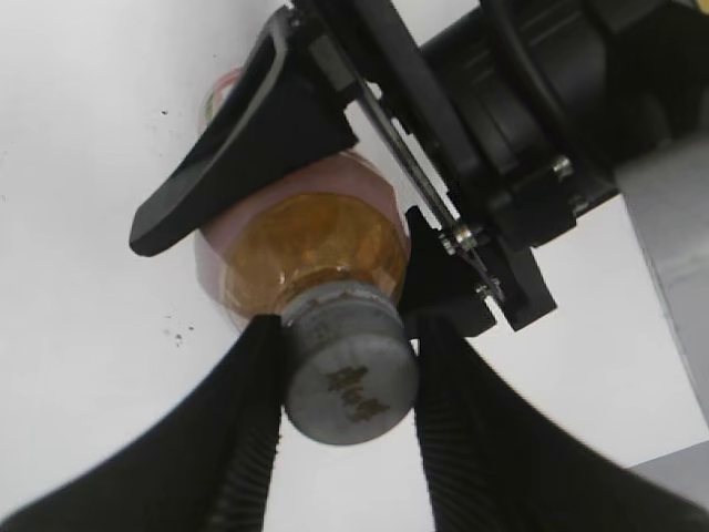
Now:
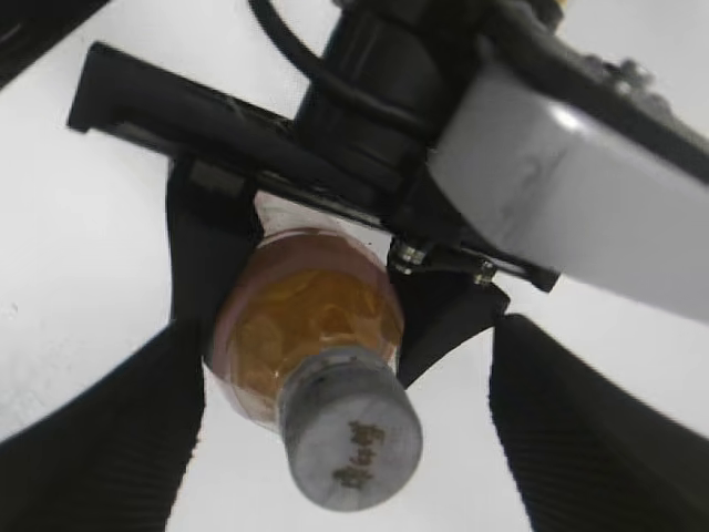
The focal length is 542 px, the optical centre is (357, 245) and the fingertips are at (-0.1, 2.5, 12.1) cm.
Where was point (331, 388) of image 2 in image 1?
[352, 321]
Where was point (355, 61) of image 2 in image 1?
[539, 30]
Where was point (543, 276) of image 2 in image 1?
[520, 314]
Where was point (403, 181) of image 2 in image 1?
[516, 168]
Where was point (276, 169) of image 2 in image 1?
[394, 89]
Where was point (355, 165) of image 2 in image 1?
[477, 129]
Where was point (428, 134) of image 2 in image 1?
[562, 140]
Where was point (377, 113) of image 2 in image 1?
[532, 91]
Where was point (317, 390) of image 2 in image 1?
[337, 318]
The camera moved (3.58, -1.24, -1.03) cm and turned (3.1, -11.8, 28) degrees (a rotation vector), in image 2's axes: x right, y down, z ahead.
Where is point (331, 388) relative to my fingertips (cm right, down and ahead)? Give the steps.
In image 1: (352, 321)
Lens distortion: small
Corrected for the turn = (352, 321) rotated by (-3.1, 11.8, -28) degrees = (506, 318)
Shift in x = 506 - 331 = 175 px
Pixels from centre = 506 - 357 = 149 px
Depth = (focal length * move right - pixels from centre * move ahead) / shift = (542 * 3.58 - 149 * (-1.03)) / 175 = (1940.36 - (-153.47)) / 175 = 2093.83 / 175 = 12.0 cm
Right of the camera = (x - centre x) * depth / focal length = (331 - 357) * 12.0 / 542 = -0.6 cm
Down from the camera = (y - centre y) * depth / focal length = (388 - 245) * 12.0 / 542 = 3.2 cm
Offset = (right, down, depth) - fingertips = (-0.6, 3.2, 12.0) - (-0.1, 2.5, 12.1) = (-0.5, 0.7, -0.1) cm
Between the fingers? yes
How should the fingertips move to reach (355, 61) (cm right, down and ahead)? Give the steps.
In image 1: (539, 30)
Lens distortion: small
Corrected for the turn = (539, 30) rotated by (-3.1, 11.8, -28) degrees = (536, -42)
Shift in x = 536 - 355 = 181 px
Pixels from centre = 536 - 357 = 179 px
Depth = (focal length * move right - pixels from centre * move ahead) / shift = (542 * 3.58 - 179 * (-1.03)) / 181 = (1940.36 - (-184.37)) / 181 = 2124.73 / 181 = 11.7 cm
Right of the camera = (x - centre x) * depth / focal length = (355 - 357) * 11.7 / 542 = 0.0 cm
Down from the camera = (y - centre y) * depth / focal length = (61 - 245) * 11.7 / 542 = -4.0 cm
Offset = (right, down, depth) - fingertips = (0.0, -4.0, 11.7) - (-0.1, 2.5, 12.1) = (0.1, -6.5, -0.4) cm
Between the fingers? no
